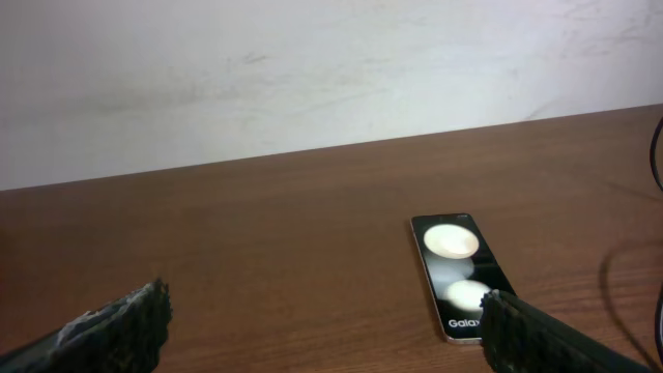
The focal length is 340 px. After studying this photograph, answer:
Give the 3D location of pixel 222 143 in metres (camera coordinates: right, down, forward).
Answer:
(-0.195, -0.079, 0.596)

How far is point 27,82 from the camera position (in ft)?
1.664

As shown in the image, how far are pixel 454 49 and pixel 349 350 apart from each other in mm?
507

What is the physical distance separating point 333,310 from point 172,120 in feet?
1.430

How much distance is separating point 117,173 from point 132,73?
189 millimetres

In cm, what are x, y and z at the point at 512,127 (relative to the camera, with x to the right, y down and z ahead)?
(34.0, -11.3, 63.2)

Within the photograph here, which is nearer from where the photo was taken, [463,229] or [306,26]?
[463,229]

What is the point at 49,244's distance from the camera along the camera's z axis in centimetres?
44.0

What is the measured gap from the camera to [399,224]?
16.02 inches

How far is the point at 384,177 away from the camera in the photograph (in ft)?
1.674

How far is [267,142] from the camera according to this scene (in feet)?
1.990

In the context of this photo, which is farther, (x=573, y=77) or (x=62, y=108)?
(x=573, y=77)

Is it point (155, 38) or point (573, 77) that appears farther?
point (573, 77)

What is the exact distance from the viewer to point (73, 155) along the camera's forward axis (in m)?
0.573

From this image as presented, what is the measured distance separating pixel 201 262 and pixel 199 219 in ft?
0.309

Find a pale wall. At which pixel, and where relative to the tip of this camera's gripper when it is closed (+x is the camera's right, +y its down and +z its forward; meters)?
(311, 73), offset (-0.034, -0.223, 0.460)

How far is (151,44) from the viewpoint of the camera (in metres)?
0.504

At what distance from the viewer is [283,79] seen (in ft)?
1.819
